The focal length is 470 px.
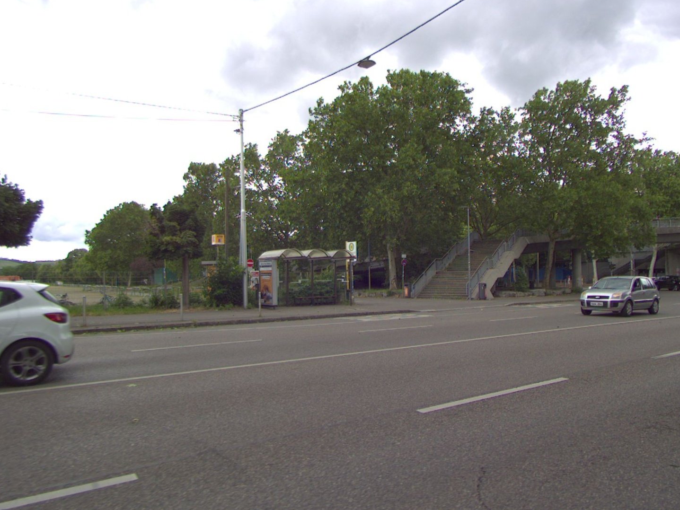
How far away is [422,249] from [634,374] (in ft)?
148

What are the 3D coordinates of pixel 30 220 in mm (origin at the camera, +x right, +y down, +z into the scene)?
(-11672, -1248, 17112)

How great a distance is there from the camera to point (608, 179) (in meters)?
34.9

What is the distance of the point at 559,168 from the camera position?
134 feet

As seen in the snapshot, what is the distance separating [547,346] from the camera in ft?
30.9

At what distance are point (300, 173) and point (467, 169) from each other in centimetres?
1251

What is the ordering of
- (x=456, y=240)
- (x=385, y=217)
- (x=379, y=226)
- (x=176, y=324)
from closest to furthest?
(x=176, y=324)
(x=385, y=217)
(x=379, y=226)
(x=456, y=240)

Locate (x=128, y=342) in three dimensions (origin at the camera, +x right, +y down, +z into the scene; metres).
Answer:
(-3.28, 1.31, 7.08)

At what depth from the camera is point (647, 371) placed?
281 inches

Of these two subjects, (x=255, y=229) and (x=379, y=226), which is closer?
(x=379, y=226)

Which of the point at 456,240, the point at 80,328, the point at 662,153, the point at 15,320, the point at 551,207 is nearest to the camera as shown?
the point at 15,320

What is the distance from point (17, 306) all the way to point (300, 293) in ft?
56.3

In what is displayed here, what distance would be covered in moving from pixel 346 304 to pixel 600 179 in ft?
78.9

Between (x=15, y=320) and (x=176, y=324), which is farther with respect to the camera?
(x=176, y=324)

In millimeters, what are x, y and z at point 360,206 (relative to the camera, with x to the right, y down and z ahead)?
(1466, -3376, 34179)

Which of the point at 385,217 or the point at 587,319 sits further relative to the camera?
the point at 385,217

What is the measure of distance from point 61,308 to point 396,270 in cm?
3684

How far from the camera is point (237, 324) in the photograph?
45.8 ft

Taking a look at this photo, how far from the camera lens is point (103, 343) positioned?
22.5 feet

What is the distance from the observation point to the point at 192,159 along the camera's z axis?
61.1 m

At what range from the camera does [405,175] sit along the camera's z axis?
107 feet

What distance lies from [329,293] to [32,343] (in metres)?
19.0

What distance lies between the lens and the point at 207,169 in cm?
5970
